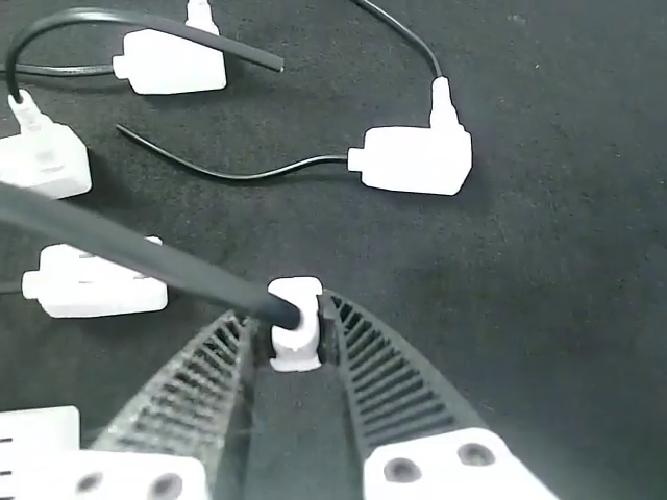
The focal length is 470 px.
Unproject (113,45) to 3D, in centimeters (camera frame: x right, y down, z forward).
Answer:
(-12.2, -11.2, 26.9)

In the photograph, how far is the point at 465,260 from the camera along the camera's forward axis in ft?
0.744

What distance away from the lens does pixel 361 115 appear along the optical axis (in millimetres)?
254

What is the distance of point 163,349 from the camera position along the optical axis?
21.3 cm

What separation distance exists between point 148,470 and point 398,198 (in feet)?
0.608

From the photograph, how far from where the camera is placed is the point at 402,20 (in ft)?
0.903

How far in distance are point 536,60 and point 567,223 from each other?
9.7cm

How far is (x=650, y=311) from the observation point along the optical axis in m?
0.218

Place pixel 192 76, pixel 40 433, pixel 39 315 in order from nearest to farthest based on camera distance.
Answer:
pixel 40 433 < pixel 39 315 < pixel 192 76

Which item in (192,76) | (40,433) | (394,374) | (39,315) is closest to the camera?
(394,374)

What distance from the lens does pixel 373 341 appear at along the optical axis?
0.356 ft

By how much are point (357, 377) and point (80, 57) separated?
25.8 cm

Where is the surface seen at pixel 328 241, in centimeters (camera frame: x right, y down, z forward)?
(0.1, -0.1, 23.0)

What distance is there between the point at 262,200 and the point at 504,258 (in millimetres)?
122

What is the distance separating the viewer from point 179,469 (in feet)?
0.238

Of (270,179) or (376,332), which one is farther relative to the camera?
(270,179)

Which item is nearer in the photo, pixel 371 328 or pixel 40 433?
pixel 371 328

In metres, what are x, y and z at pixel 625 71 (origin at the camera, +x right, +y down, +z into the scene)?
(0.165, -0.095, 0.262)

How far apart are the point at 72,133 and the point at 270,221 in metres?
0.105

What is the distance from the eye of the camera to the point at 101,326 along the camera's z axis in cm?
21.7

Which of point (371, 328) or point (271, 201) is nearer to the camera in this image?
point (371, 328)

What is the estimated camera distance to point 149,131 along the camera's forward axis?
0.251 m

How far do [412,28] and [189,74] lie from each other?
0.128 m
